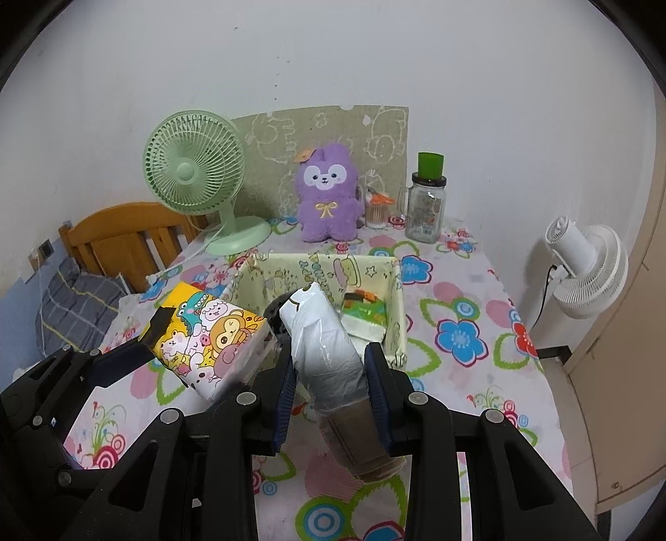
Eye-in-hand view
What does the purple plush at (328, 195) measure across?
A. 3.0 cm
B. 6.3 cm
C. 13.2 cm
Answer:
C. 13.2 cm
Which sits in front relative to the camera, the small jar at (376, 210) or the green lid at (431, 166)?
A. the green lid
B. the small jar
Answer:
A. the green lid
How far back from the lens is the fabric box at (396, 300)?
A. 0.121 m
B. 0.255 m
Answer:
B. 0.255 m
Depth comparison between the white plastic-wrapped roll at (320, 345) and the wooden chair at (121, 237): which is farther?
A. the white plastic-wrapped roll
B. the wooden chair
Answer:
B. the wooden chair
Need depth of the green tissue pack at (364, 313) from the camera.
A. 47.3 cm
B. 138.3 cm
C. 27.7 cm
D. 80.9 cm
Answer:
C. 27.7 cm
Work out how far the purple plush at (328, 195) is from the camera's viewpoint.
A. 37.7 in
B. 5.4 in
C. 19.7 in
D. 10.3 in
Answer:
C. 19.7 in
